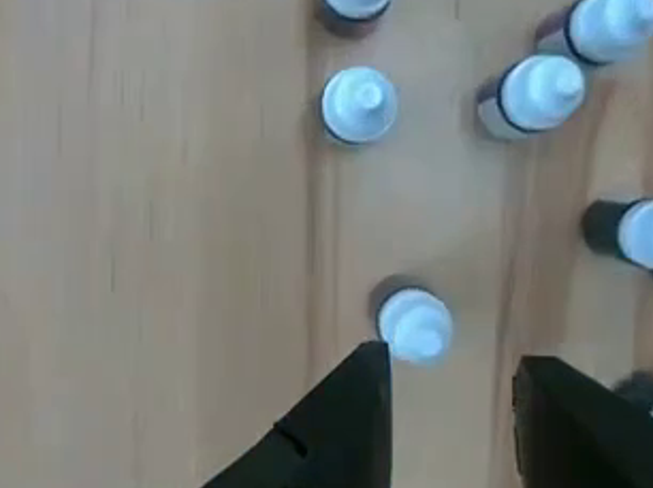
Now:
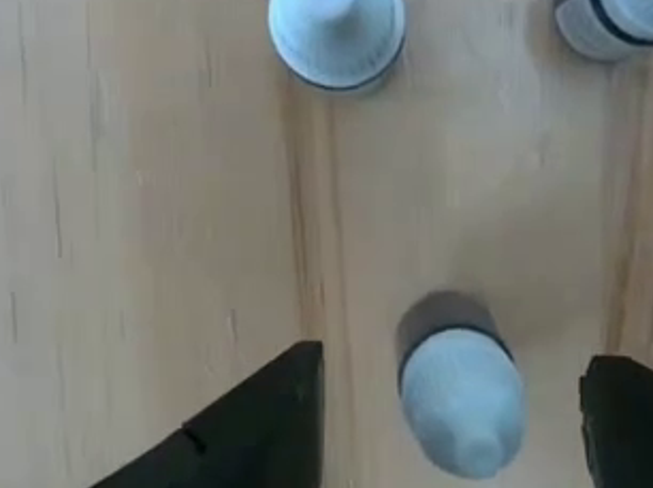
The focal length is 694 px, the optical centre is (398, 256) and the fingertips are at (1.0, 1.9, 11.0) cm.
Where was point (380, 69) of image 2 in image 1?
[381, 133]
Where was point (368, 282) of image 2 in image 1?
[355, 264]
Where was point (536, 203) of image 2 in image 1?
[462, 221]
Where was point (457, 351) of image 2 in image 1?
[413, 302]
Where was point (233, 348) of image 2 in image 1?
[263, 301]
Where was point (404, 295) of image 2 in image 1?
[377, 273]
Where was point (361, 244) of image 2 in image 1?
[352, 239]
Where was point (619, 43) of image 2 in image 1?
[514, 130]
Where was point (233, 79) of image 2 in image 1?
[276, 133]
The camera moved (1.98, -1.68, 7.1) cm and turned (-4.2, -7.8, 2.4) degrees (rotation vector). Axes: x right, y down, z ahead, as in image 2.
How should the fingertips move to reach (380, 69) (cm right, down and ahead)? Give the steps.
In image 1: (381, 133)
Lens distortion: small
Without the rotation = (381, 133) rotated by (4.2, 7.8, -2.4) degrees = (470, 78)
Shift in x = 470 − 380 = 90 px
Pixels from centre = 470 − 398 = 72 px
Depth = (focal length × move right − pixels from centre × move ahead) ÷ shift = (694 × 1.98 − 72 × 7.1) ÷ 90 = (1374.12 − 511.2) ÷ 90 = 862.92 ÷ 90 = 9.6 cm
Right of the camera = (x − centre x) × depth ÷ focal length = (380 − 398) × 9.6 ÷ 694 = -0.2 cm
Down from the camera = (y − centre y) × depth ÷ focal length = (69 − 256) × 9.6 ÷ 694 = -2.6 cm
Offset = (right, down, depth) − fingertips = (-0.2, -2.6, 9.6) − (1.0, 1.9, 11.0) = (-1.2, -4.5, -1.4) cm
Between the fingers? no
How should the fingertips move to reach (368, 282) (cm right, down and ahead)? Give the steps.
In image 1: (355, 264)
Lens distortion: small
Without the rotation = (355, 264) rotated by (4.2, 7.8, -2.4) degrees = (449, 213)
Shift in x = 449 − 368 = 81 px
Pixels from centre = 449 − 398 = 51 px
Depth = (focal length × move right − pixels from centre × move ahead) ÷ shift = (694 × 1.98 − 51 × 7.1) ÷ 81 = (1374.12 − 362.1) ÷ 81 = 1012.02 ÷ 81 = 12.5 cm
Right of the camera = (x − centre x) × depth ÷ focal length = (368 − 398) × 12.5 ÷ 694 = -0.5 cm
Down from the camera = (y − centre y) × depth ÷ focal length = (282 − 256) × 12.5 ÷ 694 = 0.5 cm
Offset = (right, down, depth) − fingertips = (-0.5, 0.5, 12.5) − (1.0, 1.9, 11.0) = (-1.5, -1.4, 1.5) cm
Between the fingers? no
